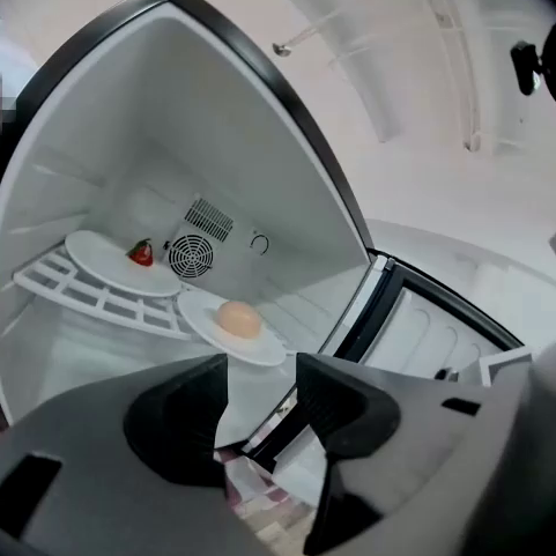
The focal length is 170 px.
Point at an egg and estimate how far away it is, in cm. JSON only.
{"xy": [236, 318], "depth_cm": 19.7}
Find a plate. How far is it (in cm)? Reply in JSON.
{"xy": [139, 276], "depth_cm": 18.3}
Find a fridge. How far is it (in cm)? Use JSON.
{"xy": [160, 128], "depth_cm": 16.2}
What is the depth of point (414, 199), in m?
1.45
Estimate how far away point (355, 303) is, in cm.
25.9
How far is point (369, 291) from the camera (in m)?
0.25
